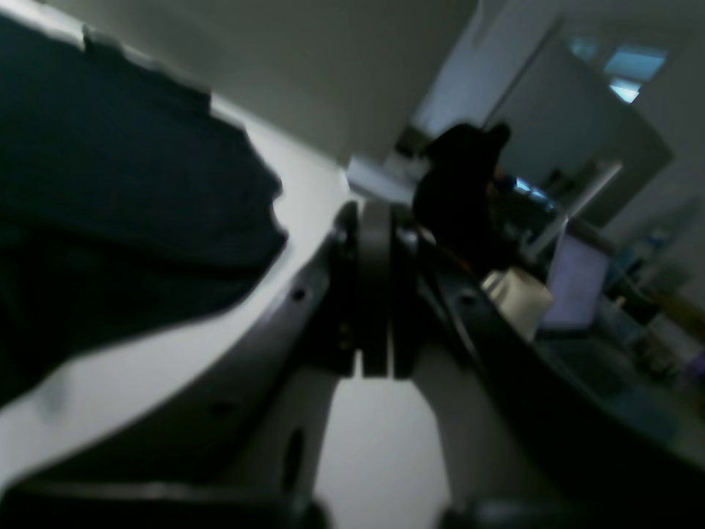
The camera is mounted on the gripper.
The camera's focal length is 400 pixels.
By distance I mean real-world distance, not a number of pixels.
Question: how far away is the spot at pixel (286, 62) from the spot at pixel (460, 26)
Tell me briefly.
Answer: 13.4 inches or so.

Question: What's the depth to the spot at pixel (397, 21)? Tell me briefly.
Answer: About 29.2 inches.

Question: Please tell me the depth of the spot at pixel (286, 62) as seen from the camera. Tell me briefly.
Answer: I'd estimate 29.6 inches.

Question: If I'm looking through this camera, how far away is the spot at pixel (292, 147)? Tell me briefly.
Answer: Somewhere near 31.5 inches.

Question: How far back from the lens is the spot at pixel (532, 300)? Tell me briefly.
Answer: I'd estimate 22.5 inches.

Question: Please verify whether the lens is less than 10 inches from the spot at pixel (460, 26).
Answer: no

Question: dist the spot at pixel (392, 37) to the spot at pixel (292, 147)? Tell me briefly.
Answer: It's about 11.0 inches.

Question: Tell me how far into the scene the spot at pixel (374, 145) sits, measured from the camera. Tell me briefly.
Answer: I'd estimate 33.7 inches.

